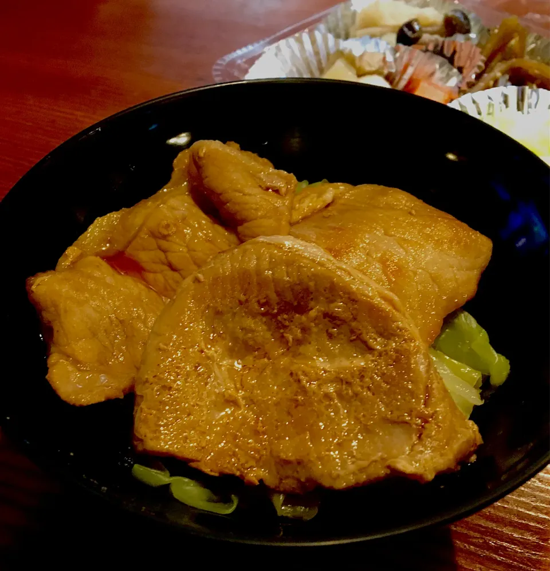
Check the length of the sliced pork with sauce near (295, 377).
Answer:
approx. 10 cm
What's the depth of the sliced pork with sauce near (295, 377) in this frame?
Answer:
approx. 23 cm
